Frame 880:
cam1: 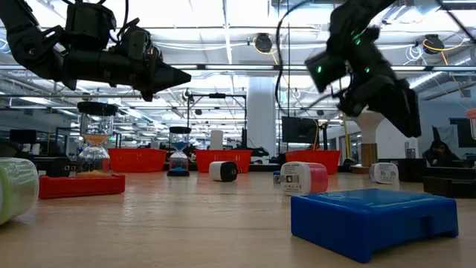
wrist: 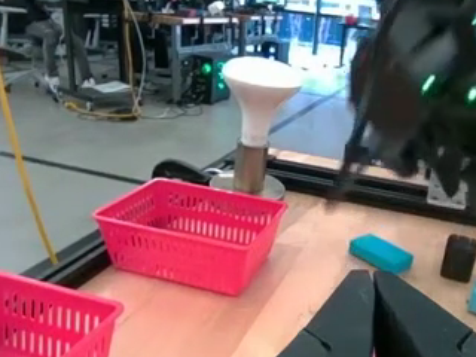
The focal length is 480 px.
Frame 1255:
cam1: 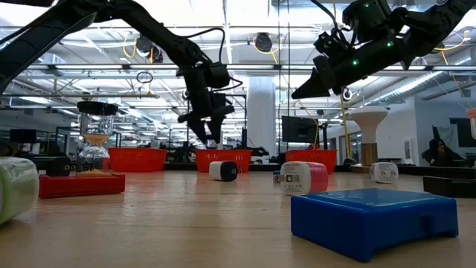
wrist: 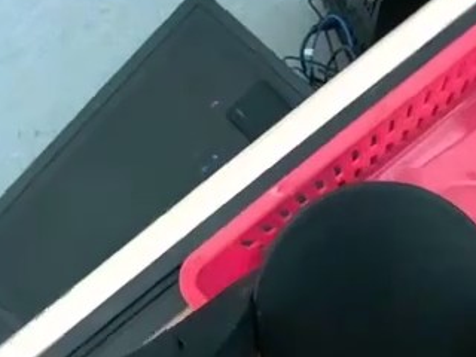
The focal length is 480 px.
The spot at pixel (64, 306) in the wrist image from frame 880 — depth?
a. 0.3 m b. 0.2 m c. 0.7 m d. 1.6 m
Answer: a.
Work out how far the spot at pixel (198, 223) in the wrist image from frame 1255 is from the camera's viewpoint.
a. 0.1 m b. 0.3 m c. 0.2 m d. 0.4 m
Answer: c.
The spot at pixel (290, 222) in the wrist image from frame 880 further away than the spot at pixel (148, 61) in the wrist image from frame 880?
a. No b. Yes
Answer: a.
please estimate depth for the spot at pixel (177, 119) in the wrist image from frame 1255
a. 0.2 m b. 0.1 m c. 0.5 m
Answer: c.
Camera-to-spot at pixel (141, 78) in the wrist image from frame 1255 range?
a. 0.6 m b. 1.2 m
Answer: a.
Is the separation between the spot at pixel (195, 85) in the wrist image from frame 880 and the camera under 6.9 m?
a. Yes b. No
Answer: a.
